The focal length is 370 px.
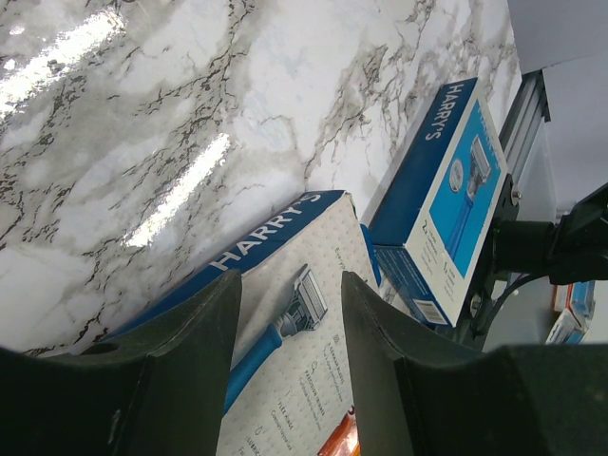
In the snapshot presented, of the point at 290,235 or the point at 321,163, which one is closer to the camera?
the point at 290,235

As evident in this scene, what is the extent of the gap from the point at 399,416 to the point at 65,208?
136 millimetres

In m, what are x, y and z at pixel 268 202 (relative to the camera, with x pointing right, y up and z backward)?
(-0.021, 0.016, -0.207)

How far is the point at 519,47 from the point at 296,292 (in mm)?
575

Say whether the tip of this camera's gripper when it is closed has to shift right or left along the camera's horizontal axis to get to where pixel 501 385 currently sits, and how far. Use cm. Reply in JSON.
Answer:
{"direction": "right", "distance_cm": 2.5}

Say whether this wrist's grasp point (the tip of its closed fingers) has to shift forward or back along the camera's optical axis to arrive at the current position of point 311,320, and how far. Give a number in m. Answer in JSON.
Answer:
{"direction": "forward", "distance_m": 0.034}

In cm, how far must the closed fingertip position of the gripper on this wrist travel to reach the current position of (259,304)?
2.1

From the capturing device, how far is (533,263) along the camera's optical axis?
399 millimetres

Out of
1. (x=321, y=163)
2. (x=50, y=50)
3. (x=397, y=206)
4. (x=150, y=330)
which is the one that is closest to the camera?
(x=150, y=330)

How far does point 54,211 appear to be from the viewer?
0.442 feet

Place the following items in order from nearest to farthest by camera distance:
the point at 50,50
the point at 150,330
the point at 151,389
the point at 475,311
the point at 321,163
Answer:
1. the point at 151,389
2. the point at 150,330
3. the point at 50,50
4. the point at 321,163
5. the point at 475,311

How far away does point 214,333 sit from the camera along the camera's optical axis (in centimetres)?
10.6

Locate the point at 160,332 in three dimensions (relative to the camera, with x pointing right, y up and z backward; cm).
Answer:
(-3.3, -2.3, -8.5)

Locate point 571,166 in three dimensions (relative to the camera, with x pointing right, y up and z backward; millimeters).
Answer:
(466, 116, -647)

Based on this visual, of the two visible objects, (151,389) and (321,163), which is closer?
(151,389)

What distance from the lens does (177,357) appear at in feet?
0.25

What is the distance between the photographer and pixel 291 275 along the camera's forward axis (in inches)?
6.81

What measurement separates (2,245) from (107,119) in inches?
2.32

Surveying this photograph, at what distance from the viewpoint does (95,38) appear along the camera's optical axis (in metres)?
0.14

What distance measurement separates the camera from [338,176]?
24.9 centimetres

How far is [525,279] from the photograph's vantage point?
0.43 m

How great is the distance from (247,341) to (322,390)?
0.203 feet

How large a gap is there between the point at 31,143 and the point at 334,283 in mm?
142

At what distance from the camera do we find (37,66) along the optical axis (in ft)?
0.42

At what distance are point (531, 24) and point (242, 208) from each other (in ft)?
1.80

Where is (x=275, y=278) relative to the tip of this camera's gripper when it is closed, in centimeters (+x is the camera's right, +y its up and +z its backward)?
(-0.8, -0.2, -1.7)

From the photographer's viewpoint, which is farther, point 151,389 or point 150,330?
point 150,330
